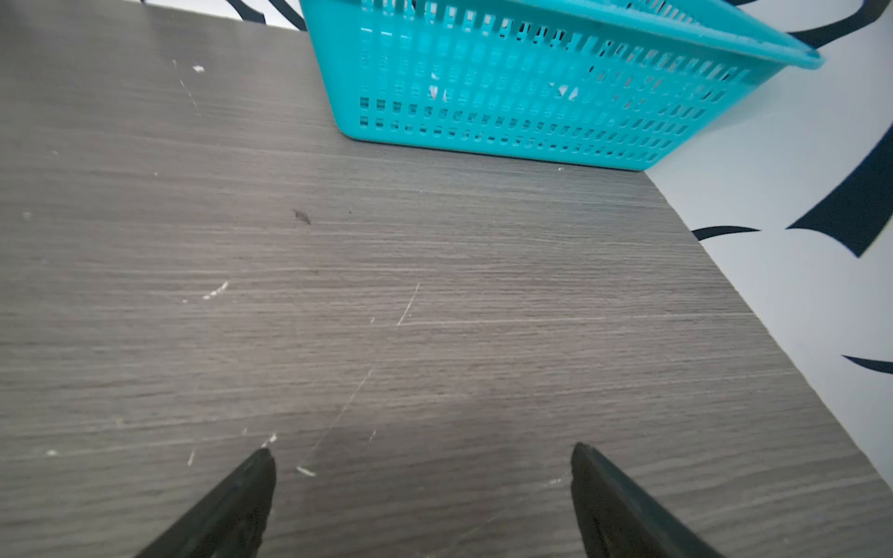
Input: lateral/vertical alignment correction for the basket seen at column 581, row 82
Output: right: 9.8 centimeters / up: 10.5 centimeters
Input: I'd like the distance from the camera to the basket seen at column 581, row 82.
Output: 20.7 centimeters
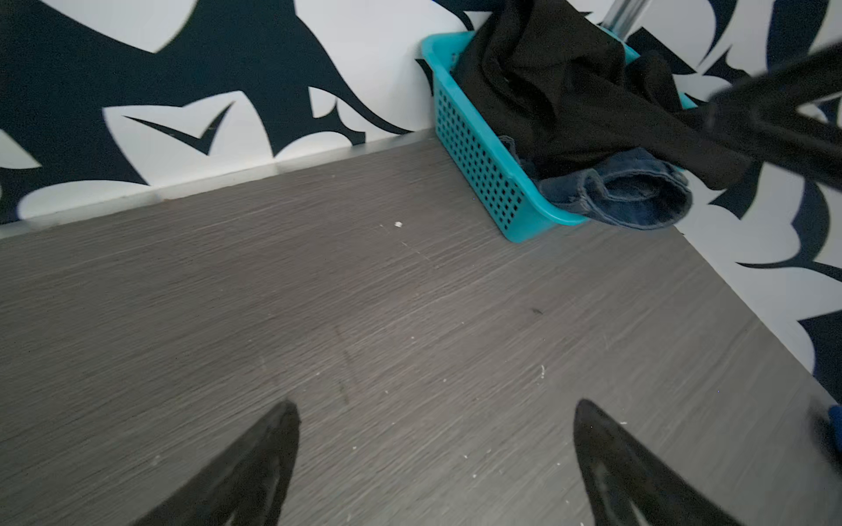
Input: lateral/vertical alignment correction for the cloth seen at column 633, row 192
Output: right: 18.6 centimeters / up: 1.3 centimeters
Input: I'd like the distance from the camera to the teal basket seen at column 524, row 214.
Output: 30.8 centimeters
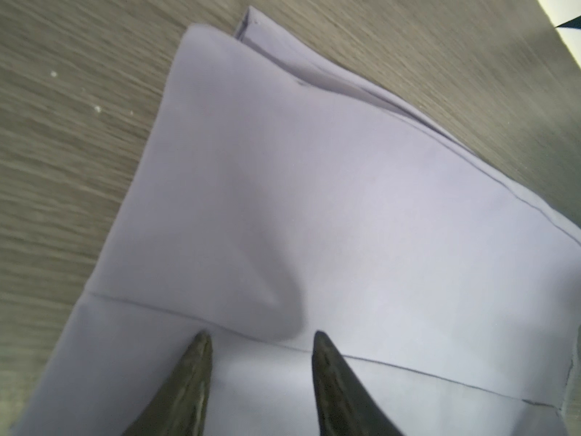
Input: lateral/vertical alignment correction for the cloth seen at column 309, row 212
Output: right: 2.4 centimeters / up: 3.6 centimeters
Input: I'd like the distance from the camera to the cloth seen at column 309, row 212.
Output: 11.2 centimeters
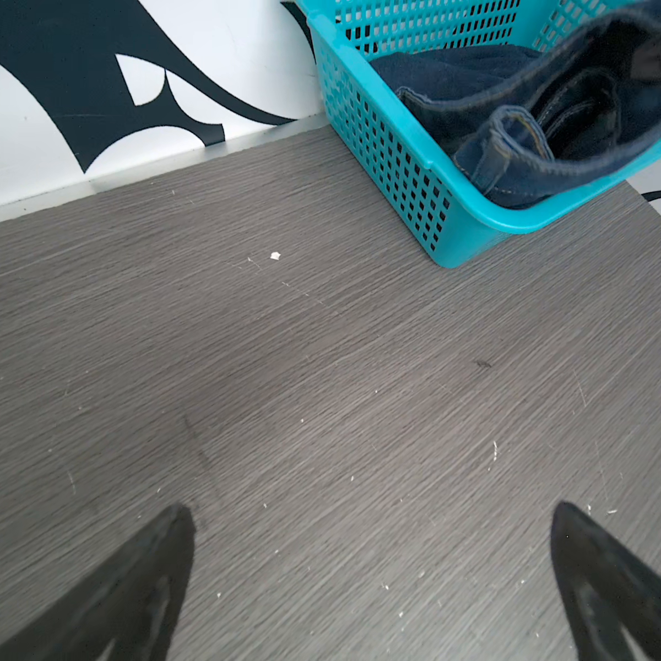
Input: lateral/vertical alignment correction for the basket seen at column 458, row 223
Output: right: 6.6 centimeters / up: 2.7 centimeters
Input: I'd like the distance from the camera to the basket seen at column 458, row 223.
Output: 25.5 centimeters
